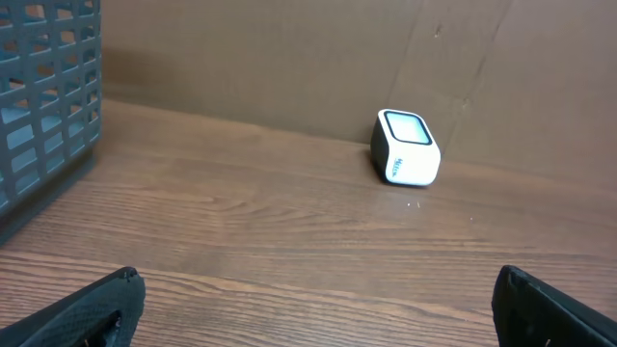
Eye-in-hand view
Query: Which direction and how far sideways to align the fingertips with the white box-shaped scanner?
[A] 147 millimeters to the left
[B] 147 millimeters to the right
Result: [B]
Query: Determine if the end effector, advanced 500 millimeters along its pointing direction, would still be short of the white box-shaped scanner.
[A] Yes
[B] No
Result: [B]
